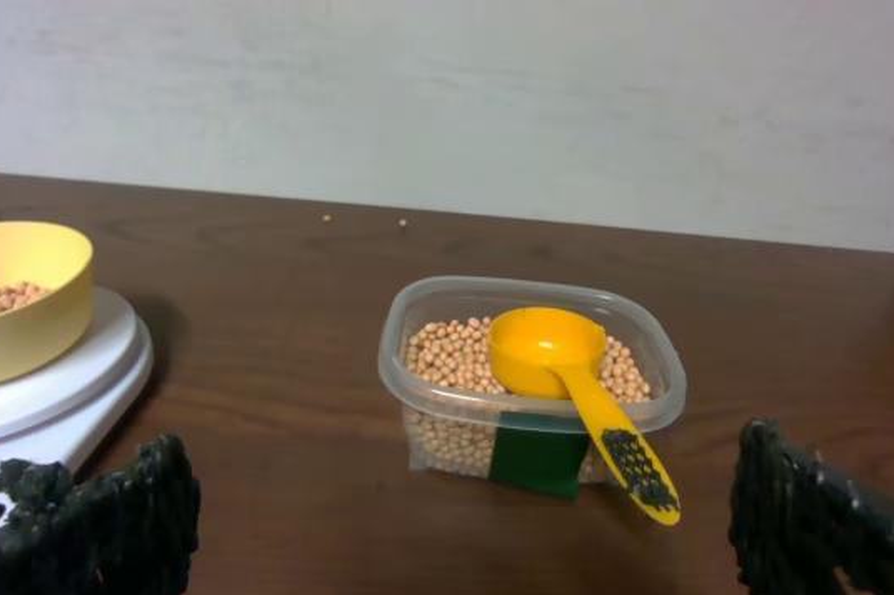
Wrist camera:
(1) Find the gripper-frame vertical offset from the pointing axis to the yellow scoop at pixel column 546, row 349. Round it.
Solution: You'd move 8 centimetres down.
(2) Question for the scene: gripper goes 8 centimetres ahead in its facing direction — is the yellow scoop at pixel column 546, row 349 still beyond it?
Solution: yes
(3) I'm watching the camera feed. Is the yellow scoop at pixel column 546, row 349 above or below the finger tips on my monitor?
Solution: In the picture, the yellow scoop at pixel column 546, row 349 is above the finger tips.
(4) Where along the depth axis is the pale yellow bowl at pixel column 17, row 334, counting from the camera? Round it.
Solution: I'd say 26 centimetres.
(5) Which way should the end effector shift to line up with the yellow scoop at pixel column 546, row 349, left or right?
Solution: Right, I think.
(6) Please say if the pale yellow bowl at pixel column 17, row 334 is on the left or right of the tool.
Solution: Left, no doubt.
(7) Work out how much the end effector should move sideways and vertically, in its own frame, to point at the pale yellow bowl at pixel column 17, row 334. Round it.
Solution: You'd move 21 centimetres left and 5 centimetres down.
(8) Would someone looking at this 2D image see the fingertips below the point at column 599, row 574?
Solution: No.
